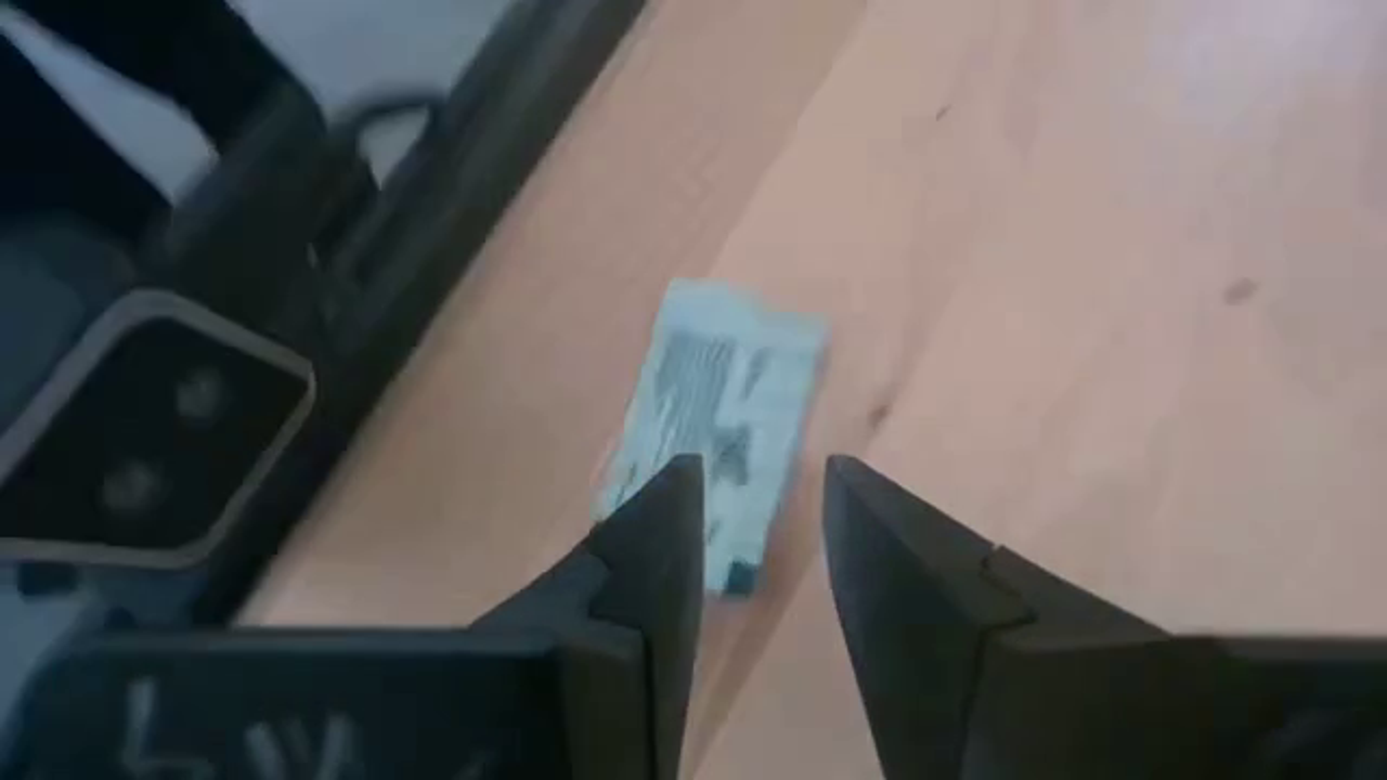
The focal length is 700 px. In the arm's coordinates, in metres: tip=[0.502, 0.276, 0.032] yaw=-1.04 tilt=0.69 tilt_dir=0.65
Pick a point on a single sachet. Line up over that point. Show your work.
Single sachet: at (716, 417)
Spot straight below the gripper: (760, 529)
Offset right in the picture ≈ -0.009 m
Offset up in the picture ≈ 0.023 m
Picture right, in the arm's axes = (cos(yaw), sin(yaw)) = (cos(-1.04), sin(-1.04)) = (0.506, -0.862)
Picture up, in the arm's axes = (-sin(yaw), cos(yaw)) = (0.862, 0.506)
Move = offset right · picture right + offset up · picture up = -0.009 · (0.506, -0.862) + 0.023 · (0.862, 0.506) = (0.015, 0.019) m
Goal = tip + move = (0.502, 0.276) + (0.015, 0.019) = (0.517, 0.295) m
Distance to move = √(0.015² + 0.019²) = 0.024 m
Lined up already (within 0.02 m)? 0.024 ≥ 0.02, so no
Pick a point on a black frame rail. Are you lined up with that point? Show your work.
Black frame rail: at (412, 196)
Spot straight below the gripper: (760, 529)
Offset right in the picture ≈ -0.077 m
Offset up in the picture ≈ 0.076 m
Picture right, in the arm's axes = (cos(yaw), sin(yaw)) = (cos(-1.04), sin(-1.04)) = (0.506, -0.862)
Picture up, in the arm's axes = (-sin(yaw), cos(yaw)) = (0.862, 0.506)
Move = offset right · picture right + offset up · picture up = -0.077 · (0.506, -0.862) + 0.076 · (0.862, 0.506) = (0.027, 0.105) m
Goal = tip + move = (0.502, 0.276) + (0.027, 0.105) = (0.529, 0.381) m
Distance to move = √(0.027² + 0.105²) = 0.108 m
Lined up (within 0.02 m)? 0.108 ≥ 0.02, so no
